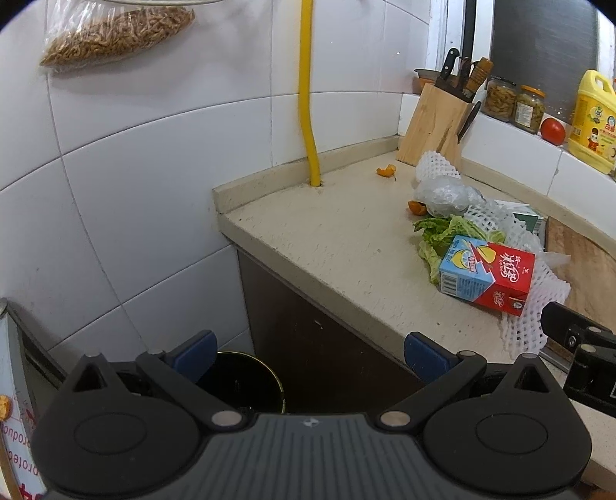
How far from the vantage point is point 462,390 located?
69 mm

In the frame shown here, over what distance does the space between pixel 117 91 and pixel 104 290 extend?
269 millimetres

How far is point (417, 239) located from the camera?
1.263 ft

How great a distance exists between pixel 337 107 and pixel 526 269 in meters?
0.452

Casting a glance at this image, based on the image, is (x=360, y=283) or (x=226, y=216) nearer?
(x=360, y=283)

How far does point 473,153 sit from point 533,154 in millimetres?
161

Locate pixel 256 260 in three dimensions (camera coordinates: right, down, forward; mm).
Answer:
(-83, -8, 428)

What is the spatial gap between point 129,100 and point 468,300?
0.461 metres

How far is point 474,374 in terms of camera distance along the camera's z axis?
7.5 centimetres

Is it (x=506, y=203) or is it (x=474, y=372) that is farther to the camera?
(x=506, y=203)

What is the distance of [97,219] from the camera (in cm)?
28.7

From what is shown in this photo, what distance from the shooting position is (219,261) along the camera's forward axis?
1.571ft

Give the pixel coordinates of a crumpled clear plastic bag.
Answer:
(443, 194)

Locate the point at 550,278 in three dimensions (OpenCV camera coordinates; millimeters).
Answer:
(275, 15, 246)

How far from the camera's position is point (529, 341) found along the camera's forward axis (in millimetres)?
224

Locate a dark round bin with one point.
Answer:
(246, 381)

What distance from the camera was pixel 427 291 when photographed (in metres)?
0.304

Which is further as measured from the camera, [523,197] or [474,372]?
[523,197]

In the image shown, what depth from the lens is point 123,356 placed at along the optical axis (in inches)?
15.75
